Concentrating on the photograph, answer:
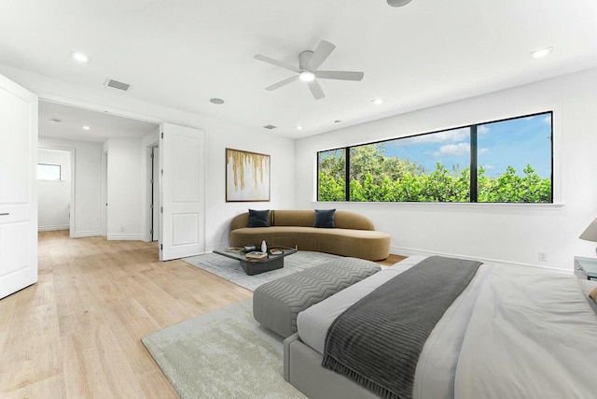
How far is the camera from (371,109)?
15.0 feet

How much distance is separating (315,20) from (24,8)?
2.49 meters

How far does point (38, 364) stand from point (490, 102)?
5833mm

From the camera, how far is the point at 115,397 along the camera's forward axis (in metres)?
1.37

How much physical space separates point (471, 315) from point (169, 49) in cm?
350

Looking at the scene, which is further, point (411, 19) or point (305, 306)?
point (411, 19)

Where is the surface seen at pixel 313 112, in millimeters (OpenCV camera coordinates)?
(297, -1675, 4707)

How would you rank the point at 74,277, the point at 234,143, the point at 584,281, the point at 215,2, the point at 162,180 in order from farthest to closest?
the point at 234,143 > the point at 162,180 > the point at 74,277 > the point at 215,2 > the point at 584,281

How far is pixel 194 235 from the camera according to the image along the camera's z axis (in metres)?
4.71

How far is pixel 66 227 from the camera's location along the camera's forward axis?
823cm

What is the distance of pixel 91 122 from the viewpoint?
5215 millimetres

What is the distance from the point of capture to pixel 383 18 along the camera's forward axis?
2.19 metres

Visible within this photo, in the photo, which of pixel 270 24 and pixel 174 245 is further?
pixel 174 245

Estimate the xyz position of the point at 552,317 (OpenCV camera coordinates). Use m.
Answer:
(1.18, 0.55, 1.13)

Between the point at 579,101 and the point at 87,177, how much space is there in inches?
410

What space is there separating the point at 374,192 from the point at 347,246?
5.04ft

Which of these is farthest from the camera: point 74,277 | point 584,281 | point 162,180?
point 162,180

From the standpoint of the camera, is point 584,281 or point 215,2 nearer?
point 584,281

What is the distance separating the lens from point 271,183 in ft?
20.5

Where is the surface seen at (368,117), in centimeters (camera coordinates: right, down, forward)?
(145, -169, 501)

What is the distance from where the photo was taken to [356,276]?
7.29 feet

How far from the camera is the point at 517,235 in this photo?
3.60 metres

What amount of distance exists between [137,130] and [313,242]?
4.93m
